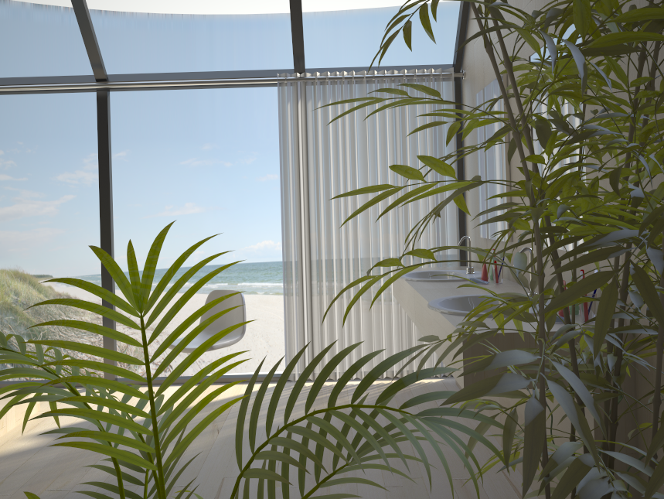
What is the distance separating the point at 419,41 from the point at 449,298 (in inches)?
492

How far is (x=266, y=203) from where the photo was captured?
14966 mm

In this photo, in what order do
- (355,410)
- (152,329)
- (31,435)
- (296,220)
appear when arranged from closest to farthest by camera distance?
(355,410) → (31,435) → (296,220) → (152,329)

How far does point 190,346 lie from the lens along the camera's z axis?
13.5 feet

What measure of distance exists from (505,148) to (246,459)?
2002mm

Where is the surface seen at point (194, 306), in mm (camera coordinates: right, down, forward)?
(-2988, 1236, 14935)

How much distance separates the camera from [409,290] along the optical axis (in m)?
3.57

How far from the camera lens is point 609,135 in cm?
123

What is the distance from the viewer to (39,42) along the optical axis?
1361cm

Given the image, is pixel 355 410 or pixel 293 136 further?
pixel 293 136

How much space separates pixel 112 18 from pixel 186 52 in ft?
5.48

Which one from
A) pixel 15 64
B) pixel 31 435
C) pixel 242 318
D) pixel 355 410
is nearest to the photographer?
pixel 355 410

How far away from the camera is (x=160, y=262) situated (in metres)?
14.7

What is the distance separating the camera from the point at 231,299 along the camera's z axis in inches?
175

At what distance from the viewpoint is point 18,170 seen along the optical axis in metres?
13.5

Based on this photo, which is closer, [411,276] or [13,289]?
[411,276]

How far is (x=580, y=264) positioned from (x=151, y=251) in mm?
480

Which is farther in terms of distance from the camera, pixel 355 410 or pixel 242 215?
pixel 242 215

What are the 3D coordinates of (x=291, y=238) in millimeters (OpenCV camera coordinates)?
(-275, -74, 4596)

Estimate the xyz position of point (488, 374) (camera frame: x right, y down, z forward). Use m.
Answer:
(0.48, 0.39, 2.15)

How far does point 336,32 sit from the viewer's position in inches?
579

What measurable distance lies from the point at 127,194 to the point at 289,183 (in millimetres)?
10724

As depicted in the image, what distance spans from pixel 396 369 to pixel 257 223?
1058cm
